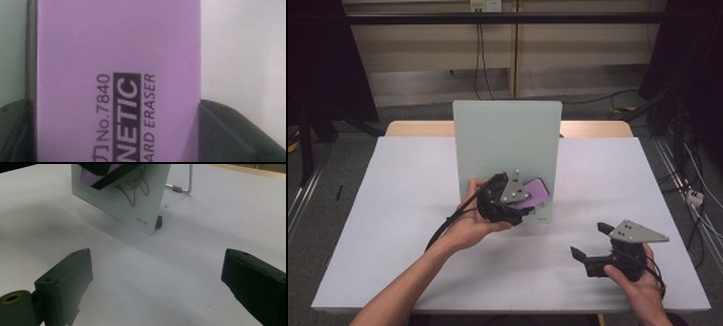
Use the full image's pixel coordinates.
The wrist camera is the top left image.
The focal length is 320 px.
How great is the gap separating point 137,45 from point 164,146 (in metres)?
0.027

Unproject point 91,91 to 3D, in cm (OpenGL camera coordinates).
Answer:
(-1.3, -0.3, -8.0)

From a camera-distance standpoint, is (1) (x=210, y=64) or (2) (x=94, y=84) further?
(1) (x=210, y=64)

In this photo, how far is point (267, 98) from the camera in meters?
0.203

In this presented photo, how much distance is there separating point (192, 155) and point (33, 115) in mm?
44

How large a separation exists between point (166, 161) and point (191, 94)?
0.019m

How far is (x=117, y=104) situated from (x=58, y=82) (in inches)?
0.62

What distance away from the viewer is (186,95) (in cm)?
9.1

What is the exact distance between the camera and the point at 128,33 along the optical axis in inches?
3.43

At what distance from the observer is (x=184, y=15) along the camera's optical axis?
0.093 metres

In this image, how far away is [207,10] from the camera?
251mm

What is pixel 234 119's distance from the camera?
0.083 meters

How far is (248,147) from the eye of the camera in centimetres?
7.0

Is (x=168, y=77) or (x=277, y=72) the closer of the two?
(x=168, y=77)

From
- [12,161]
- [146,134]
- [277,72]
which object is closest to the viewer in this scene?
[12,161]

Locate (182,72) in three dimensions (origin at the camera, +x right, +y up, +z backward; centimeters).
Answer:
(1.0, 0.2, -9.1)

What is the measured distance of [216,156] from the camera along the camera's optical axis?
3.16 inches

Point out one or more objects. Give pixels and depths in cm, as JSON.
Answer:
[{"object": "purple magnetic eraser", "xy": [117, 110], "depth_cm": 8.2}]
